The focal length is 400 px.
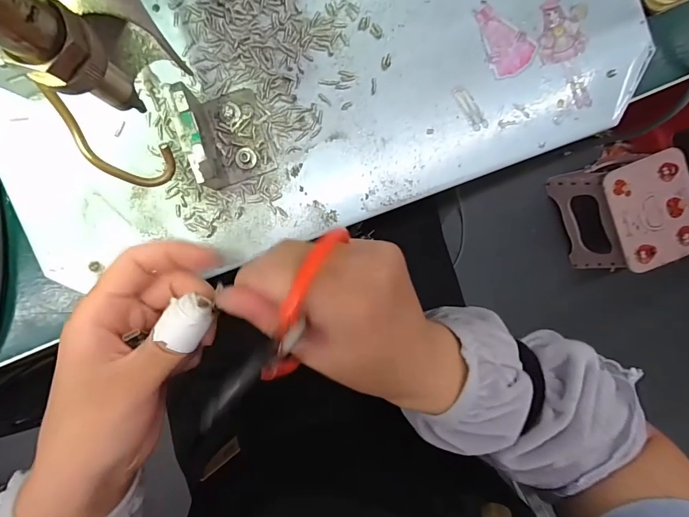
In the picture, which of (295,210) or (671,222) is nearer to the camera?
(295,210)

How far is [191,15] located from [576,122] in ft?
0.788

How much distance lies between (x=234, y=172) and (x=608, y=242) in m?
0.918

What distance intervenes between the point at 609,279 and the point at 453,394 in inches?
41.40

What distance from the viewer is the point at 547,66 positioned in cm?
24.7

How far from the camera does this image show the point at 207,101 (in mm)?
233

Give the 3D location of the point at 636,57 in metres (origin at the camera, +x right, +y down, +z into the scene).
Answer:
(0.178, -0.123, 0.251)

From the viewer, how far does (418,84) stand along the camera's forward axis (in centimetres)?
24.3

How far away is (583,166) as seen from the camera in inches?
38.77

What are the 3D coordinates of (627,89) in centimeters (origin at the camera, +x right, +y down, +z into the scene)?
(17.3, -10.4, 25.2)

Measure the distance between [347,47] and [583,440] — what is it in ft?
0.878

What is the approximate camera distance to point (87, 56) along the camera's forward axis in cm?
9.9

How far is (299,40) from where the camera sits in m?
0.234

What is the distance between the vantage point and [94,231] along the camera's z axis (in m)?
0.233

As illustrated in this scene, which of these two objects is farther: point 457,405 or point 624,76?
point 624,76

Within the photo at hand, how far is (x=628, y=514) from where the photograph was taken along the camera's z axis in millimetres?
217

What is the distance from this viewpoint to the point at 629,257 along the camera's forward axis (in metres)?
0.854

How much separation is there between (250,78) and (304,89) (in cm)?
3.2

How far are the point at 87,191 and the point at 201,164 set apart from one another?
9.0 centimetres

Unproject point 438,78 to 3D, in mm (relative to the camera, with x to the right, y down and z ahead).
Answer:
(56, -109, 243)

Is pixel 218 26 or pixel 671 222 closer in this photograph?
pixel 218 26

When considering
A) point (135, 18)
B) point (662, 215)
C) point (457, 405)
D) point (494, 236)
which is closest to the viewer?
point (135, 18)

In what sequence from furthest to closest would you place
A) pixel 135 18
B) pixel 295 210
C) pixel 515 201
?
pixel 515 201 → pixel 295 210 → pixel 135 18
